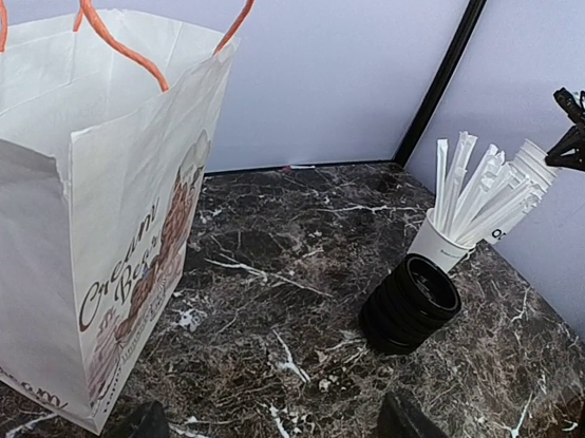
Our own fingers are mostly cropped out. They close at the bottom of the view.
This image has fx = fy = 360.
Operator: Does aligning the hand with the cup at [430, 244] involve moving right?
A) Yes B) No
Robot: A)
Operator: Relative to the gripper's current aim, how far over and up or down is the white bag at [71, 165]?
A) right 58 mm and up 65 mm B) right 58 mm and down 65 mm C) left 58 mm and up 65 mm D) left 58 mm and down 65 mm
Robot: C)
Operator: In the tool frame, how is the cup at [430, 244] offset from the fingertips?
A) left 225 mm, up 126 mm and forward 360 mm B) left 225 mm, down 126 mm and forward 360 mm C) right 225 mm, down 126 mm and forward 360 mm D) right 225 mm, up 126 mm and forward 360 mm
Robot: C)
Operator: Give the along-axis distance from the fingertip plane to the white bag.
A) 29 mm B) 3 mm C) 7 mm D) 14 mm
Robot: A)
